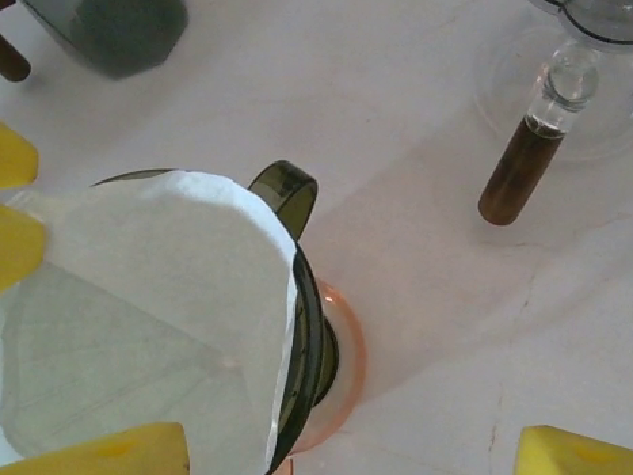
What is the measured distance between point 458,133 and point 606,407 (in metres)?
0.178

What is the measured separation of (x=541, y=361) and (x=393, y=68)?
202 mm

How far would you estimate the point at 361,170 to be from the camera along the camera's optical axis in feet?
1.091

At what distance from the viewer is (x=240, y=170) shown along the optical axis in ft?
1.140

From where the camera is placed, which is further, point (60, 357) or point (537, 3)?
point (537, 3)

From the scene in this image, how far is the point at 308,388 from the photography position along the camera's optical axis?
0.146 meters

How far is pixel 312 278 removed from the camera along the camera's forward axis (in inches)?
6.06

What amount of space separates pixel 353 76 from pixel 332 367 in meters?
0.185

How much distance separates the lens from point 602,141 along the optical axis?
12.17 inches

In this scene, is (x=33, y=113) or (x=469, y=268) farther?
(x=33, y=113)

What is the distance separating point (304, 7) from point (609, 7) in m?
0.214

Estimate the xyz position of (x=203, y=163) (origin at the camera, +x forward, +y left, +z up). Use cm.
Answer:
(35.3, 7.3, 4.8)

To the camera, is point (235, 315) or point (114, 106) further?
point (114, 106)

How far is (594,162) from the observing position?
0.307 meters

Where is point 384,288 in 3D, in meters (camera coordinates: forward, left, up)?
(0.311, -0.040, -0.030)

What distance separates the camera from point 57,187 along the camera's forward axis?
1.212 ft

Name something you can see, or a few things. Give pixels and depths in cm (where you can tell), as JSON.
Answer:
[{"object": "brown handle", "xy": [517, 173], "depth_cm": 24.9}, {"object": "small orange glass cup", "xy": [347, 356]}, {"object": "dark green glass dripper", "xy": [307, 329]}, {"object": "white paper coffee filter", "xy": [144, 329], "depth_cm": 19.7}, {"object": "grey container", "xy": [117, 3], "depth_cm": 32.5}]

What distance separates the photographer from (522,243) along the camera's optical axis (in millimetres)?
303
